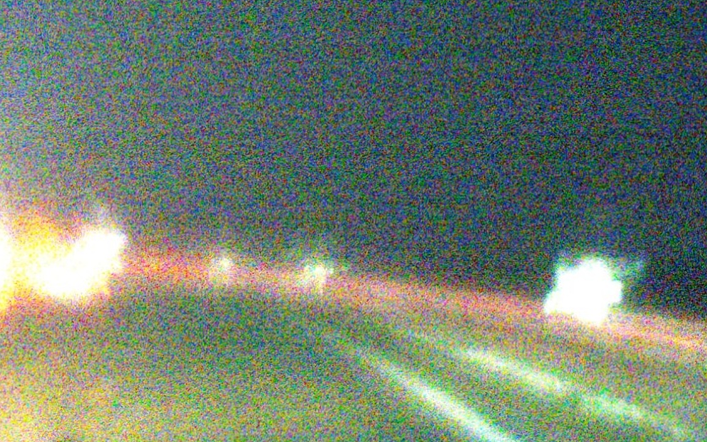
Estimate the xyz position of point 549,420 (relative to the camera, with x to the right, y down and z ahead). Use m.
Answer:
(1.80, 1.82, 26.64)

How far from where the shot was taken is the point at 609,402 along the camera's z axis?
26.4 meters

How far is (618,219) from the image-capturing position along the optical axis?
1006 inches

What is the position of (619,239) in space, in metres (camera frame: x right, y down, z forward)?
(2.35, 0.16, 25.65)

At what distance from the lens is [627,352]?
2565 centimetres

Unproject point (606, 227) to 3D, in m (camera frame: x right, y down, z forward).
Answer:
(2.23, 0.06, 25.62)

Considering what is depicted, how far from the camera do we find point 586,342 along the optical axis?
25736mm

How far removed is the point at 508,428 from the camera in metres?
25.2

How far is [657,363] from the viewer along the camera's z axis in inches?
1008

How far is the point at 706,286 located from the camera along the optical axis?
25548 millimetres

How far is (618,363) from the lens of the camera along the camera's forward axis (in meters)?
25.7

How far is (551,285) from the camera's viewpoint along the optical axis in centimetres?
2596

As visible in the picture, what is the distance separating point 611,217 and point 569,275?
0.63 meters
